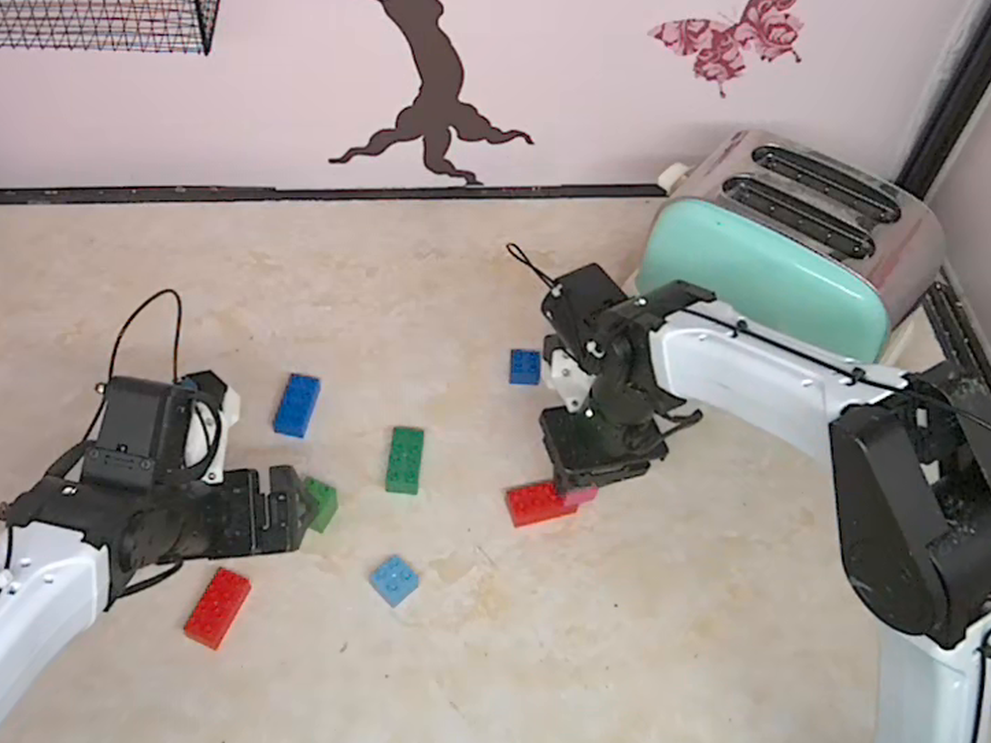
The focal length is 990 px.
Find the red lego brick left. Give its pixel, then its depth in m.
(211, 618), 0.883 m
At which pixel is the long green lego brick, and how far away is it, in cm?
(403, 444), 100.0 cm
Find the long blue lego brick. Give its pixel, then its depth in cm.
(296, 416), 101.4 cm
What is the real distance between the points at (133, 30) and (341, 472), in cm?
46.1
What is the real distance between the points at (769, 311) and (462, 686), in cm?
44.4
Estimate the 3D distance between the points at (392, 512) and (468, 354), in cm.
20.9
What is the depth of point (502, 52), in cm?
115.0
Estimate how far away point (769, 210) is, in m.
0.984
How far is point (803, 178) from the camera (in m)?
1.003
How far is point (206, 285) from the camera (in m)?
1.147
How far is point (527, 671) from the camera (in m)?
0.872
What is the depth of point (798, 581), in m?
0.920
